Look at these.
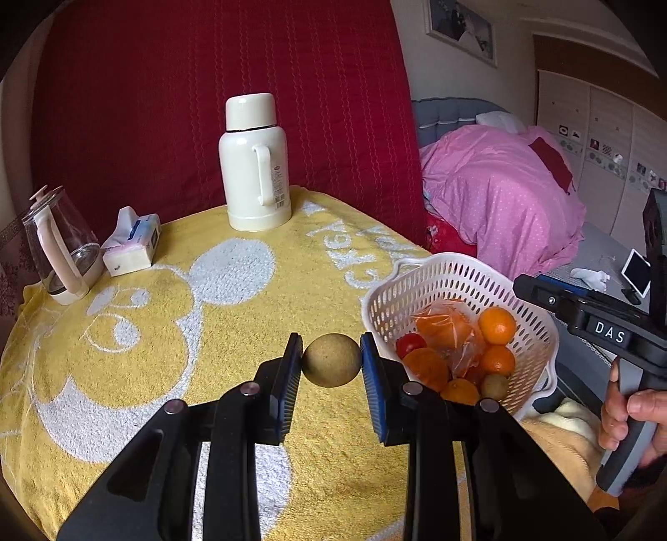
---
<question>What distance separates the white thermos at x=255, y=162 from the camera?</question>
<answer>~37.0 centimeters</answer>
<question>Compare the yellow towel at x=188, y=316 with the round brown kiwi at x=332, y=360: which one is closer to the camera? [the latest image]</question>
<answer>The round brown kiwi</answer>
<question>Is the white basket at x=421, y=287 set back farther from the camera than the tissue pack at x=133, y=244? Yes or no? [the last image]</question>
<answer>No</answer>
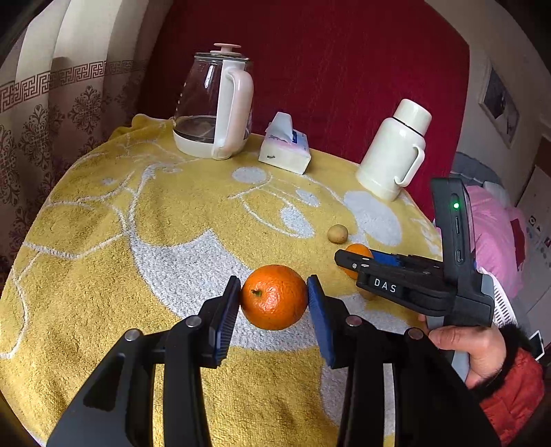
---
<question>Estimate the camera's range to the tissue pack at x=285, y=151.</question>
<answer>~36.8 centimeters</answer>
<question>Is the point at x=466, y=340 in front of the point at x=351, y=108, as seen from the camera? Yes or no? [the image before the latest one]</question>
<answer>Yes</answer>
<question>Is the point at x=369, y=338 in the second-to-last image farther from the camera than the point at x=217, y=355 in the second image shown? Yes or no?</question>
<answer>Yes</answer>
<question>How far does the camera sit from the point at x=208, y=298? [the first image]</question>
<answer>~30.5 centimeters</answer>
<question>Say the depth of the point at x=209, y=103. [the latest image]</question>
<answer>~28.7 centimeters</answer>
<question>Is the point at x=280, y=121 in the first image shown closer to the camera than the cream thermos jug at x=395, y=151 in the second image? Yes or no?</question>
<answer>No</answer>
